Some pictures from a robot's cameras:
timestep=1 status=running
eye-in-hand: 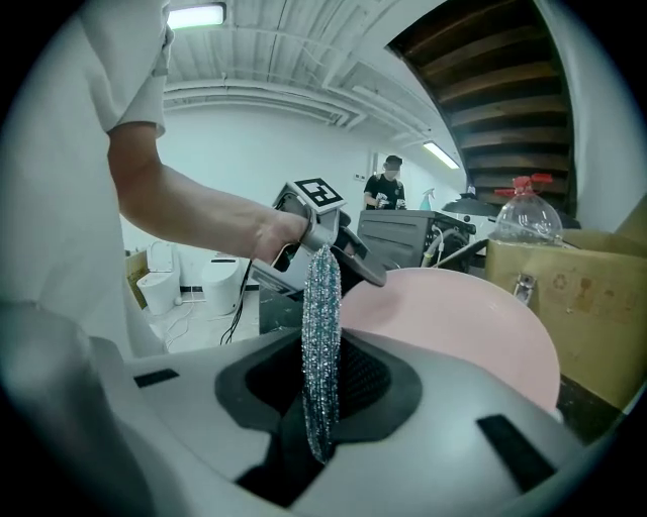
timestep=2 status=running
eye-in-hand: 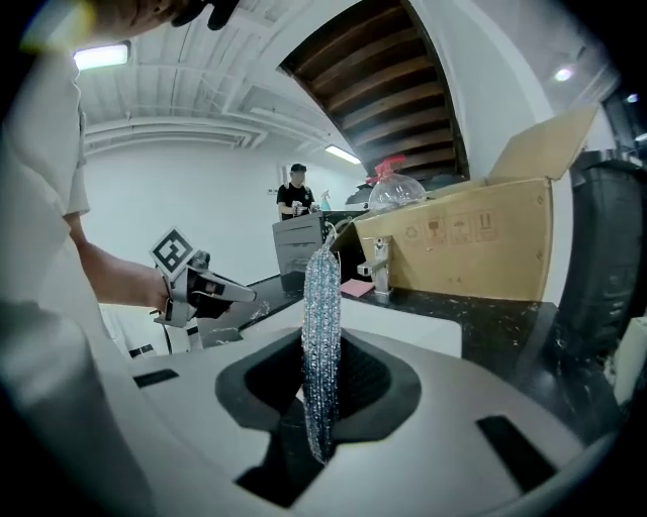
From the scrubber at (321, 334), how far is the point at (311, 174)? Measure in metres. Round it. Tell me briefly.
Estimated: 3.3 m.

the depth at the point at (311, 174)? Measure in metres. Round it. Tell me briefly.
2.9 m, roughly.

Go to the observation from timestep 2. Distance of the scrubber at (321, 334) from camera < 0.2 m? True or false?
true

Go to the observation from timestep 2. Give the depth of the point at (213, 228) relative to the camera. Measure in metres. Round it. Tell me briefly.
It's 1.8 m away.

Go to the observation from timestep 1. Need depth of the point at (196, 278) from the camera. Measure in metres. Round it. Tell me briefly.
Close to 1.7 m.

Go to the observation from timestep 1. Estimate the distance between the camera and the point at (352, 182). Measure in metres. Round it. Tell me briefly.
It's about 2.2 m away.

